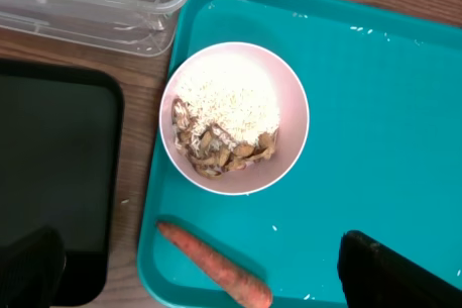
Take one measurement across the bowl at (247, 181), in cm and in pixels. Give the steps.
Physical span: about 12.1 cm
Edge pixels: (234, 42), (234, 194)
Span in the image = 194 - 42 = 152 px
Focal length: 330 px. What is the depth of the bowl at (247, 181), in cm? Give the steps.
Depth = focal length * physical span / span in the image = 330 * 12.1 / 152 = 26.3 cm
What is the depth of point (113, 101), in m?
0.289
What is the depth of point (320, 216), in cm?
31.9
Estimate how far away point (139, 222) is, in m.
0.299
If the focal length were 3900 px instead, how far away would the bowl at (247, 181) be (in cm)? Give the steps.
Depth = focal length * physical span / span in the image = 3900 * 12.1 / 152 = 310.5 cm
